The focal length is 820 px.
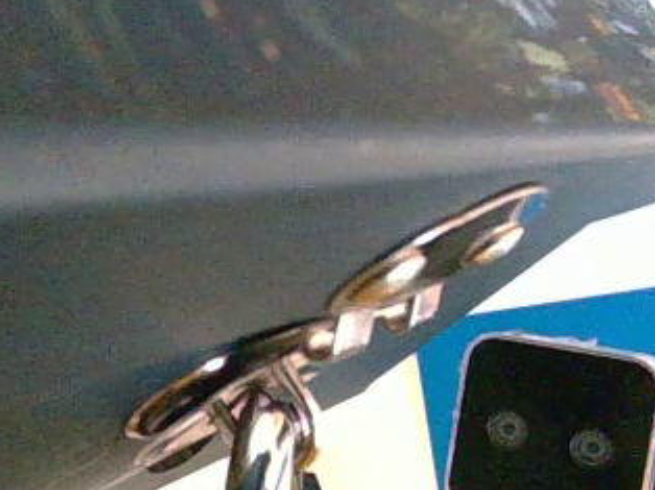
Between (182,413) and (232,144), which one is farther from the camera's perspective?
(182,413)

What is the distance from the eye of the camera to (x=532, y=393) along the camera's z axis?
0.187 metres

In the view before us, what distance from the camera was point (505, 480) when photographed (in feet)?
0.609

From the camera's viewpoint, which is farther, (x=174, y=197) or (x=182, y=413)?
(x=182, y=413)

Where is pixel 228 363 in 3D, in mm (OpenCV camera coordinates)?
(-10, 12, 79)

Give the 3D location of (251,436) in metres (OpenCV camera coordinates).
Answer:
(-0.007, 0.017, 0.070)

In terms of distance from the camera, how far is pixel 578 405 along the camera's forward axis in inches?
7.19

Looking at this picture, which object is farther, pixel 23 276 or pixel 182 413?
pixel 182 413

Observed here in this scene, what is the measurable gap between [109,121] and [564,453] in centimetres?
16.0

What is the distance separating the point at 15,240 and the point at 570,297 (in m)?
0.718

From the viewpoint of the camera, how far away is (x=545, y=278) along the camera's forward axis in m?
0.731

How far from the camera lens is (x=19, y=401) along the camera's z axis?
0.061 meters

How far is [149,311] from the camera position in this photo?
0.198 feet

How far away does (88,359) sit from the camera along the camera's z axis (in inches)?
2.42

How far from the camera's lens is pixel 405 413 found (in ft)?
2.338

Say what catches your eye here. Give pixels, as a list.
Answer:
- small metal hasp (416, 263)

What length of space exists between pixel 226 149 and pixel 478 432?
6.03 inches
